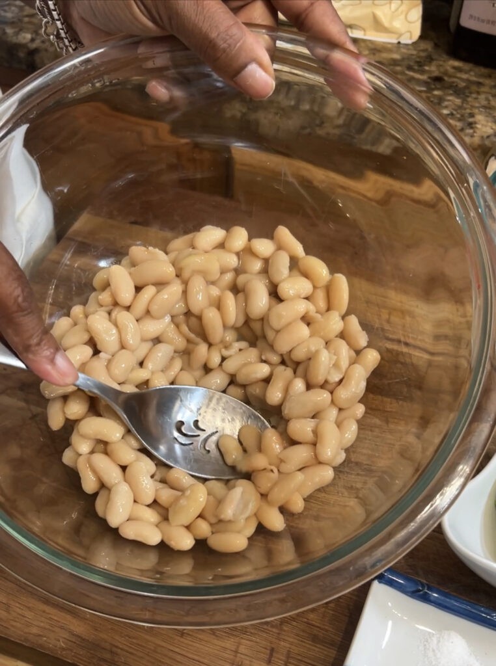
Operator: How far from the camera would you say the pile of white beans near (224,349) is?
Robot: The depth is 0.403 metres.
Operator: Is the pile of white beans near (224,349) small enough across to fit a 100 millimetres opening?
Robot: No
